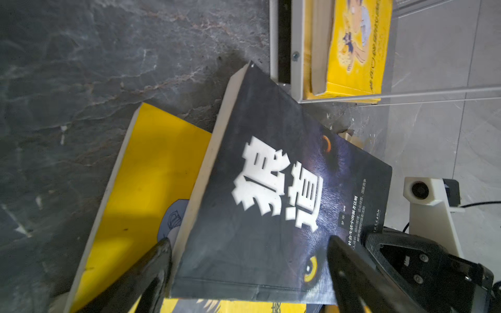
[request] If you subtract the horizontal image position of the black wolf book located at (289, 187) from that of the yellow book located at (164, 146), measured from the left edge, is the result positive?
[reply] no
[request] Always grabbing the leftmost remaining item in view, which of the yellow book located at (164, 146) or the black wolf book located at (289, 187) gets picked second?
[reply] the black wolf book
